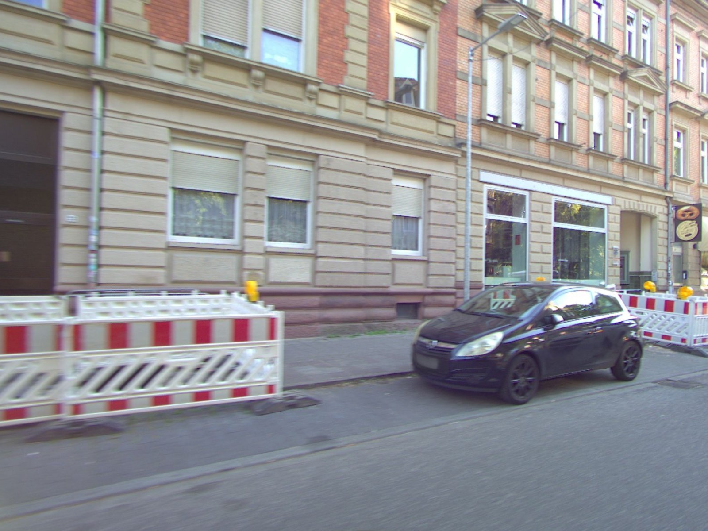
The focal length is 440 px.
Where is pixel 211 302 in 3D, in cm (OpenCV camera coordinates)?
(-224, 56, 694)

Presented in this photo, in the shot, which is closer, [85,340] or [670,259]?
[85,340]

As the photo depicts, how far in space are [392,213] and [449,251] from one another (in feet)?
6.09

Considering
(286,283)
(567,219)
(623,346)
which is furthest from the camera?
(567,219)

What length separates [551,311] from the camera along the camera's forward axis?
6.84 metres

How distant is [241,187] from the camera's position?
895cm

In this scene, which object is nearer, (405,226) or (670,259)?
(405,226)

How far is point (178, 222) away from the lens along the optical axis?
866cm

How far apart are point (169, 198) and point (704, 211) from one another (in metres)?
21.5

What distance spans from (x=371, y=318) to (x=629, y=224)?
43.9 ft

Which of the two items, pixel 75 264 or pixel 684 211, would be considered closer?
pixel 75 264

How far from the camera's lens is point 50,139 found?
24.9 ft

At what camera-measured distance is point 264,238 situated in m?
9.37

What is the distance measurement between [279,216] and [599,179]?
11.4m

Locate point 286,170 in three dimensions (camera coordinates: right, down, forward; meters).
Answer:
(-1.47, -2.01, 9.67)

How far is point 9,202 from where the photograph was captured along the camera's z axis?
24.4ft

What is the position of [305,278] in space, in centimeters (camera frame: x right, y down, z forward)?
(-105, 28, 961)

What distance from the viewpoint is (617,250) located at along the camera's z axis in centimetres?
1790

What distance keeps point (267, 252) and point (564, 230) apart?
1186cm

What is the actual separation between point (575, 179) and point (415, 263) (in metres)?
7.11

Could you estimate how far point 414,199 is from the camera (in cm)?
1140

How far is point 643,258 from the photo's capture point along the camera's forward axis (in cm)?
1696

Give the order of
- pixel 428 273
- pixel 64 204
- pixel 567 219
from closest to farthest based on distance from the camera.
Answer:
pixel 64 204, pixel 428 273, pixel 567 219
